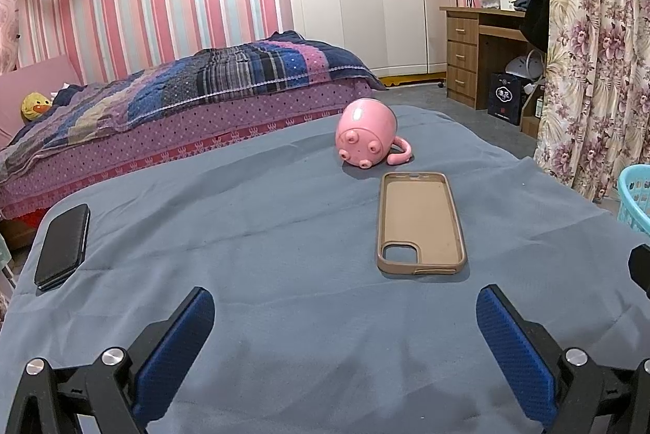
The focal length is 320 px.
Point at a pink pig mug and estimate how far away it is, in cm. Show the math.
Position in the image: (368, 126)
Endpoints: (335, 137), (396, 129)
Span in the image = √((396 - 335)² + (137 - 129)²) = 62 px
True span ≈ 8.1 cm
Depth = focal length · true span / span in the image = 320 · 8.1 / 62 = 41.8 cm
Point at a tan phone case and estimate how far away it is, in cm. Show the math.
Position in the image: (416, 210)
Endpoints: (378, 223), (459, 223)
Span in the image = 459 - 378 = 81 px
True span ≈ 7.9 cm
Depth = focal length · true span / span in the image = 320 · 7.9 / 81 = 31.2 cm
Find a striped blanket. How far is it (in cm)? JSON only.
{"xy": [284, 62], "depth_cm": 119.1}
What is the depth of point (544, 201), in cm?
31.6
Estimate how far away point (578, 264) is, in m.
0.231
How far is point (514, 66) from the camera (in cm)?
184.4
